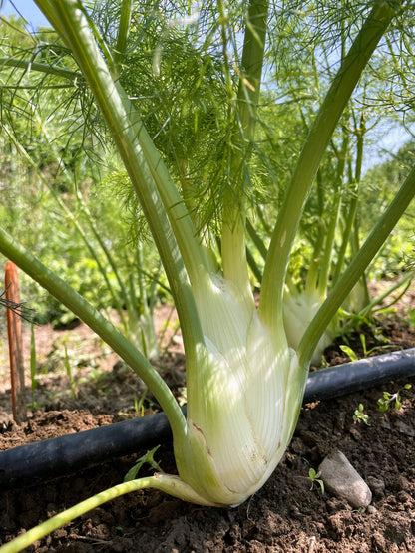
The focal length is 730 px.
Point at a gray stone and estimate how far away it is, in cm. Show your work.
Pixel: (344, 480)
Edge pixels: (325, 458), (367, 505)
Size in the image = sqrt((367 - 325)**2 + (505 - 458)**2) = 63 px
Physical size ~ 3.5 cm
Depth = focal length * physical size / size in the image = 730 * 3.5 / 63 = 40.6 cm
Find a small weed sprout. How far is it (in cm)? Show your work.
Pixel: (391, 399)
Edge pixels: (379, 408), (411, 386)
Size in the image = sqrt((411 - 379)**2 + (408 - 386)**2) = 39 px
Physical size ~ 2.5 cm
Depth = focal length * physical size / size in the image = 730 * 2.5 / 39 = 46.8 cm
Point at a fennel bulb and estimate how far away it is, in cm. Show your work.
Pixel: (236, 398)
Edge pixels: (230, 282), (232, 505)
Size in the image = sqrt((232 - 230)**2 + (505 - 282)**2) = 223 px
Physical size ~ 11.8 cm
Depth = focal length * physical size / size in the image = 730 * 11.8 / 223 = 38.6 cm
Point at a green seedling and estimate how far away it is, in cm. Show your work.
Pixel: (141, 463)
Edge pixels: (124, 480), (159, 446)
Size in the image = sqrt((159 - 124)**2 + (480 - 446)**2) = 49 px
Physical size ~ 2.6 cm
Depth = focal length * physical size / size in the image = 730 * 2.6 / 49 = 38.7 cm
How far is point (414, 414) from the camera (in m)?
0.467
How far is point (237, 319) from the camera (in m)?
0.410
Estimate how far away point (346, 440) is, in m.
0.445
